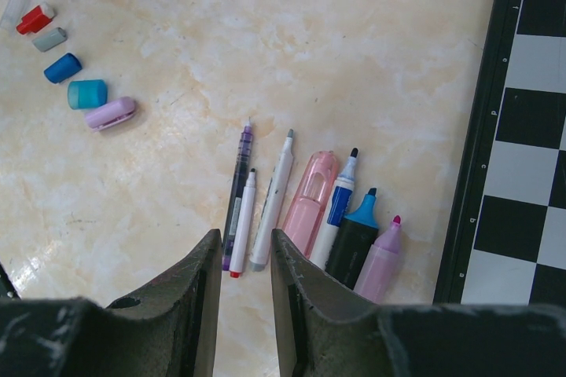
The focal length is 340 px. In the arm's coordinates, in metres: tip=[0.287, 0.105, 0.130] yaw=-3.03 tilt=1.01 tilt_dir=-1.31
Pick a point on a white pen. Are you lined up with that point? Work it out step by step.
White pen: pixel (273, 206)
Going straight down, the gripper lands at: (283, 235)
Error right in the image ≈ -0.006 m
Error up in the image ≈ 0.022 m
Image right, in the arm's axes = (cos(yaw), sin(yaw)) = (cos(-3.03), sin(-3.03)) = (-0.994, -0.111)
Image up, in the arm's axes = (-sin(yaw), cos(yaw)) = (0.111, -0.994)
Move = error right × image right + error up × image up = -0.006 × (-0.994, -0.111) + 0.022 × (0.111, -0.994) = (0.008, -0.021) m
New position = tip + move = (0.287, 0.105) + (0.008, -0.021) = (0.295, 0.084) m
Distance to move = √(0.008² + (-0.021)²) = 0.022 m
Lined up (within 0.02 m)? 0.022 ≥ 0.02, so no
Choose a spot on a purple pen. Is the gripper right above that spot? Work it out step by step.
Purple pen: pixel (240, 176)
Going straight down, the gripper lands at: (283, 235)
Error right in the image ≈ -0.033 m
Error up in the image ≈ 0.046 m
Image right, in the arm's axes = (cos(yaw), sin(yaw)) = (cos(-3.03), sin(-3.03)) = (-0.994, -0.111)
Image up, in the arm's axes = (-sin(yaw), cos(yaw)) = (0.111, -0.994)
Move = error right × image right + error up × image up = -0.033 × (-0.994, -0.111) + 0.046 × (0.111, -0.994) = (0.038, -0.042) m
New position = tip + move = (0.287, 0.105) + (0.038, -0.042) = (0.325, 0.063) m
Distance to move = √(0.038² + (-0.042)²) = 0.057 m
Lined up (within 0.02 m)? 0.057 ≥ 0.02, so no
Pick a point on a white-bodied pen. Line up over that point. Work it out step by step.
White-bodied pen: pixel (344, 184)
Going straight down, the gripper lands at: (283, 235)
Error right in the image ≈ 0.046 m
Error up in the image ≈ 0.037 m
Image right, in the arm's axes = (cos(yaw), sin(yaw)) = (cos(-3.03), sin(-3.03)) = (-0.994, -0.111)
Image up, in the arm's axes = (-sin(yaw), cos(yaw)) = (0.111, -0.994)
Move = error right × image right + error up × image up = 0.046 × (-0.994, -0.111) + 0.037 × (0.111, -0.994) = (-0.042, -0.042) m
New position = tip + move = (0.287, 0.105) + (-0.042, -0.042) = (0.245, 0.063) m
Distance to move = √((-0.042)² + (-0.042)²) = 0.059 m
Lined up already (within 0.02 m)? 0.059 ≥ 0.02, so no
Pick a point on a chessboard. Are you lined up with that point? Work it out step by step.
Chessboard: pixel (516, 251)
Going straight down, the gripper lands at: (283, 235)
Error right in the image ≈ 0.149 m
Error up in the image ≈ -0.010 m
Image right, in the arm's axes = (cos(yaw), sin(yaw)) = (cos(-3.03), sin(-3.03)) = (-0.994, -0.111)
Image up, in the arm's axes = (-sin(yaw), cos(yaw)) = (0.111, -0.994)
Move = error right × image right + error up × image up = 0.149 × (-0.994, -0.111) + (-0.010) × (0.111, -0.994) = (-0.149, -0.007) m
New position = tip + move = (0.287, 0.105) + (-0.149, -0.007) = (0.138, 0.098) m
Distance to move = √((-0.149)² + (-0.007)²) = 0.149 m
Lined up (within 0.02 m)? 0.149 ≥ 0.02, so no
